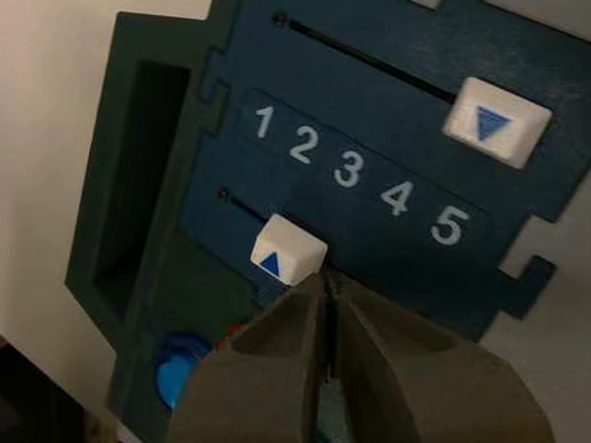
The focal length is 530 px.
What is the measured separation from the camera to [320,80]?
5.45 inches

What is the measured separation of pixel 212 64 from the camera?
15.5cm

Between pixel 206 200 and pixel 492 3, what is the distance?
0.100 meters

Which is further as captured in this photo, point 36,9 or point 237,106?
point 36,9

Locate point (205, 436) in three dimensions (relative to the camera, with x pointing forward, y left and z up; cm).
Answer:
(5.9, 1.0, -2.4)

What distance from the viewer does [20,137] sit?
0.360m

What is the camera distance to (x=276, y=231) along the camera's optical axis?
0.145 meters

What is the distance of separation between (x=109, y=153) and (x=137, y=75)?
0.032 meters

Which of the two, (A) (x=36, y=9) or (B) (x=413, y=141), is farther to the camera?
(A) (x=36, y=9)

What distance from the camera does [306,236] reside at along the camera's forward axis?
14.6 centimetres

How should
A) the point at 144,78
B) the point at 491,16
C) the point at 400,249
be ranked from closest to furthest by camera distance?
the point at 491,16
the point at 400,249
the point at 144,78

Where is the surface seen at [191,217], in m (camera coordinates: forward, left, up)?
(0.175, 0.034, 0.001)

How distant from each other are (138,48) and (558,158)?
0.426ft

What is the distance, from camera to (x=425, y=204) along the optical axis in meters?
0.132

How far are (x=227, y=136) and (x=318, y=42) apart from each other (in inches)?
1.61

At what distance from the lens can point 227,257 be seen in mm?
171

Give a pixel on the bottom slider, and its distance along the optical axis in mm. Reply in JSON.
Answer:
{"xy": [289, 252], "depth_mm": 140}

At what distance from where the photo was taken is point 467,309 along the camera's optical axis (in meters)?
0.133
